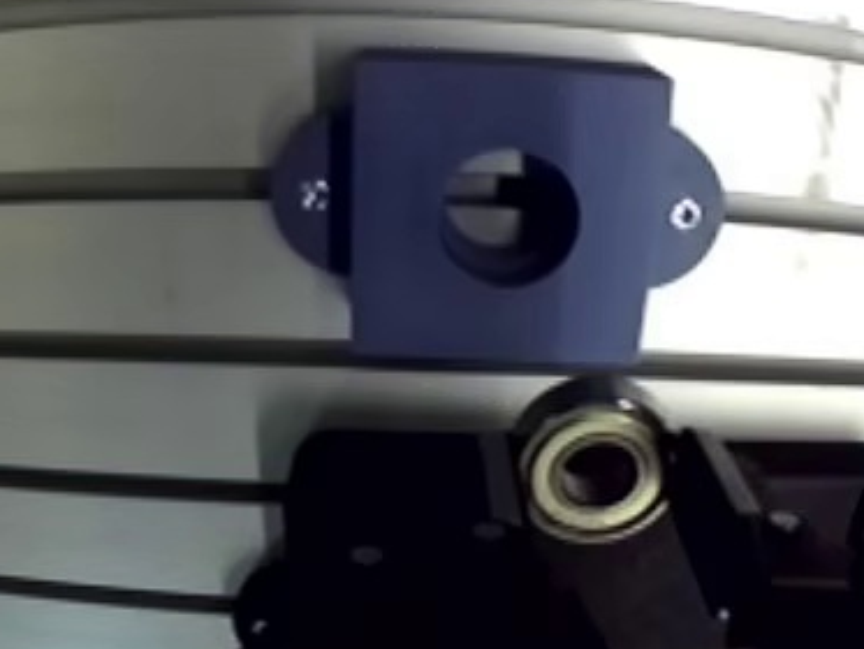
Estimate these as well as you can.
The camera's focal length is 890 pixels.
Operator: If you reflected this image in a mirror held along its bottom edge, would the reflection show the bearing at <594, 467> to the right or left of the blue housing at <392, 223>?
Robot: Right
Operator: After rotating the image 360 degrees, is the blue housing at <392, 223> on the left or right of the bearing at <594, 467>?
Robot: Left
